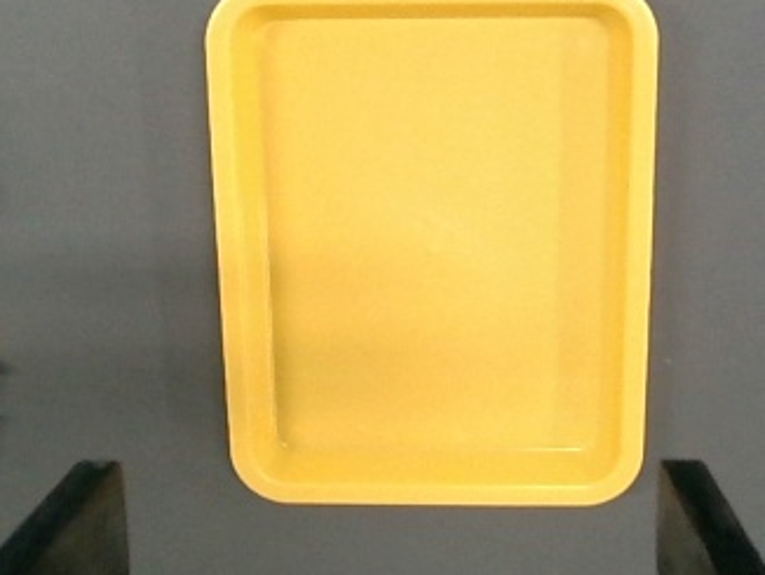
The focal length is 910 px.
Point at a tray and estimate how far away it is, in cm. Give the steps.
Position in the image: (435, 146)
Edge pixels: (219, 241), (648, 241)
Span in pixels = 648 − 219 = 429 px
True span ≈ 26.2 cm
Distance from the camera = focal length × true span / span in pixels = 910 × 26.2 / 429 = 55.6 cm
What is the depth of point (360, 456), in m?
0.61
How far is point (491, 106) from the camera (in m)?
0.56
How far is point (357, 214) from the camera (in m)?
0.58
